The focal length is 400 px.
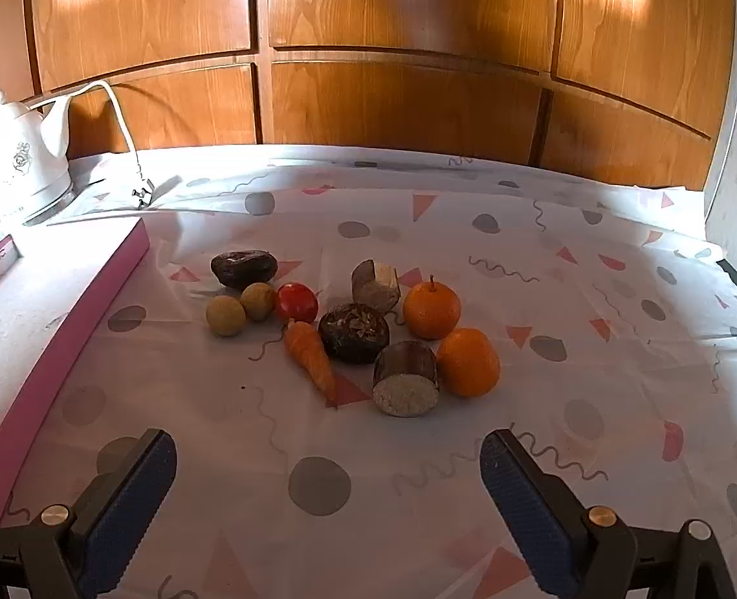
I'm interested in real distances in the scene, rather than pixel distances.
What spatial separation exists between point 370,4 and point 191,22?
230 millimetres

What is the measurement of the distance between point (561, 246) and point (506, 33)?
29.0 cm

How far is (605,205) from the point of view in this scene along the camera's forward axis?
0.493m

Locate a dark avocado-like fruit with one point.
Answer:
[244,268]

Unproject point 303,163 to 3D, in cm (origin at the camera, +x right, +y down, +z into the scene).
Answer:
(-8.1, -17.6, 49.0)

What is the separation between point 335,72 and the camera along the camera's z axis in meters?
0.451

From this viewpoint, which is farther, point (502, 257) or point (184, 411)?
point (502, 257)

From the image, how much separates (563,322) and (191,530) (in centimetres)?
28.9

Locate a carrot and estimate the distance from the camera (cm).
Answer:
(314,357), 22.7 cm

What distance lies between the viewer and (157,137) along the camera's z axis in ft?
1.586

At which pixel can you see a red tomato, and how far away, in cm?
(297, 302), 25.6 cm

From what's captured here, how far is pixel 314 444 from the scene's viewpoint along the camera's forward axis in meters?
0.192

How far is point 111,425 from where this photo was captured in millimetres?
179

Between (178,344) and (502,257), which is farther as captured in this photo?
(502,257)

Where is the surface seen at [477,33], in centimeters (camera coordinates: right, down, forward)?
(14.9, -34.0, 41.5)

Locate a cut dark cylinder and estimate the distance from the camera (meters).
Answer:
[406, 380], 0.199 meters

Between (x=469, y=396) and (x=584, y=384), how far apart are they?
0.300 feet

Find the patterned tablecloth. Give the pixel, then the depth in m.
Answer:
[633,463], 0.187 m

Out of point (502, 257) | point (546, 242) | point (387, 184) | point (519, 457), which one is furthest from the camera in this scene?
point (387, 184)

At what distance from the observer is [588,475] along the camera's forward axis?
0.183 m

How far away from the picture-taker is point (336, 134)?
502 millimetres

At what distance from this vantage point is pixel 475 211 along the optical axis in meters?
0.398
